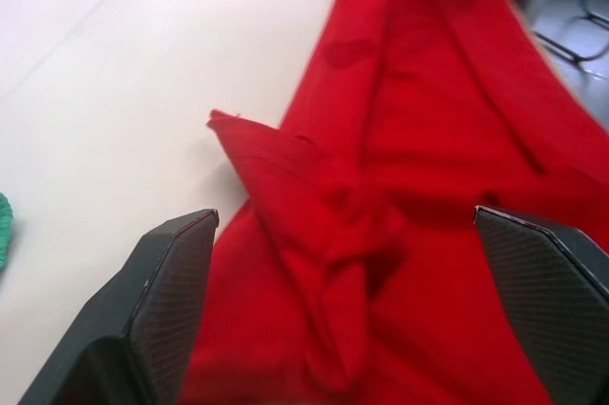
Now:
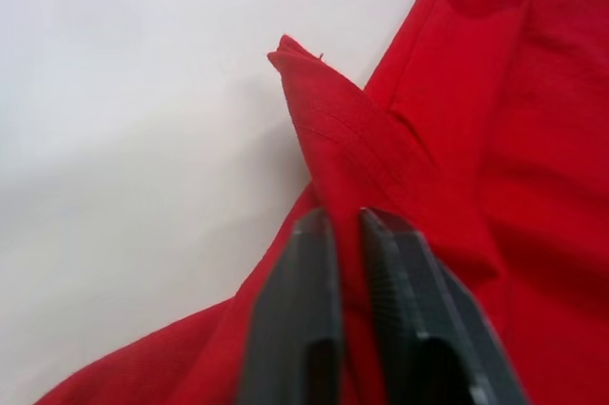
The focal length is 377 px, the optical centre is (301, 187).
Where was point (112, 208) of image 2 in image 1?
[120, 244]
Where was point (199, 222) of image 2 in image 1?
hidden
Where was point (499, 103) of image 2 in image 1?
[366, 118]
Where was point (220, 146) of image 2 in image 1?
[186, 188]
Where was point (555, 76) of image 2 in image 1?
[399, 94]
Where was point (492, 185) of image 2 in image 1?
[367, 167]
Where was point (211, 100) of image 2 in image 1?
[173, 161]
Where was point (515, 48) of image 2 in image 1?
[372, 82]
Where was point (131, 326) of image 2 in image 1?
hidden
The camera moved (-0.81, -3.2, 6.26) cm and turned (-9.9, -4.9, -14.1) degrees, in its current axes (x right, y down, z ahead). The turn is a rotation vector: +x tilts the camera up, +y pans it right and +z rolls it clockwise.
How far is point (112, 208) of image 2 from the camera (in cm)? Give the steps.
In image 1: (120, 244)
Lens distortion: small
Without the rotation = (120, 244) rotated by (9.9, 4.9, 14.1) degrees = (158, 138)
Parallax in y = 138 − 208 = -70 px
Pixels from centre = 138 − 187 = -49 px
Depth = (focal length × move down − pixels from centre × move ahead) ÷ parallax = (377 × (-3.2) − (-49) × 6.26) ÷ (-70) = (-1206.4 − (-306.74)) ÷ (-70) = -899.66 ÷ (-70) = 12.9 cm
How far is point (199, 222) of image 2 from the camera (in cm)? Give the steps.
In image 1: hidden, so can't triangulate
Estimated depth ≈ 12.6 cm
